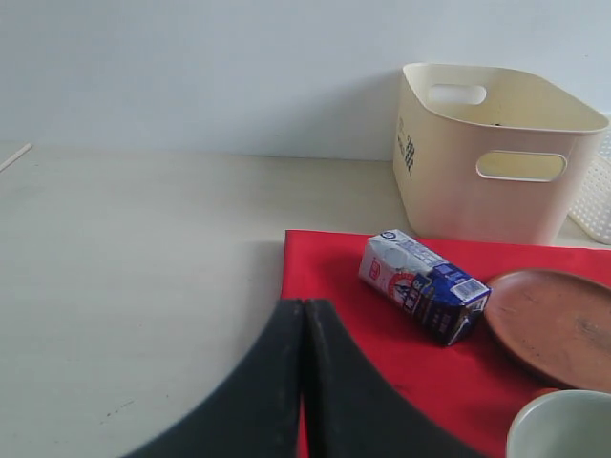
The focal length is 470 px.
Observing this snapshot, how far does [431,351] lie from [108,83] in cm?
53.9

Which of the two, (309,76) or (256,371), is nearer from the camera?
(256,371)

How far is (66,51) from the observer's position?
622 mm

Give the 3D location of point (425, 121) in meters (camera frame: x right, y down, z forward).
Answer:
(0.124, -0.088, 0.481)

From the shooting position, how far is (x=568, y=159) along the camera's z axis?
18.07 inches

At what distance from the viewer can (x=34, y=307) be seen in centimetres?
40.8

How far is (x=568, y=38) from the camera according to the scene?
61.1 cm

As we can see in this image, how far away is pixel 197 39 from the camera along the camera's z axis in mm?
613

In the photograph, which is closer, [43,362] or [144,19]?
[43,362]

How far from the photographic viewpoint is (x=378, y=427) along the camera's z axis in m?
0.07

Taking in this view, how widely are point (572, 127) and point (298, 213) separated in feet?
1.04

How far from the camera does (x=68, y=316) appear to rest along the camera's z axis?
15.80 inches

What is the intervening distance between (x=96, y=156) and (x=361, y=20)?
411mm

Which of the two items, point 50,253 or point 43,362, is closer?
point 43,362

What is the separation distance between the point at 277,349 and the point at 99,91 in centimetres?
65.4

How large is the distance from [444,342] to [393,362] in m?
0.04

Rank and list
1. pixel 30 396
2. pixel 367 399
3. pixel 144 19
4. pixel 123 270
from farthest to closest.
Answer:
pixel 144 19 > pixel 123 270 > pixel 30 396 > pixel 367 399

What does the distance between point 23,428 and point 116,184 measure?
0.35 metres

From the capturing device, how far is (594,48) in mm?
617

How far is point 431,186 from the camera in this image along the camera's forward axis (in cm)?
50.0

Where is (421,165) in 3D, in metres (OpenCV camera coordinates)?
(0.127, -0.046, 0.508)

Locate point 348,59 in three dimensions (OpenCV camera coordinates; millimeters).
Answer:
(60, -197, 626)

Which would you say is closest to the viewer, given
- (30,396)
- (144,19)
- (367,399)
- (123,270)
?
(367,399)
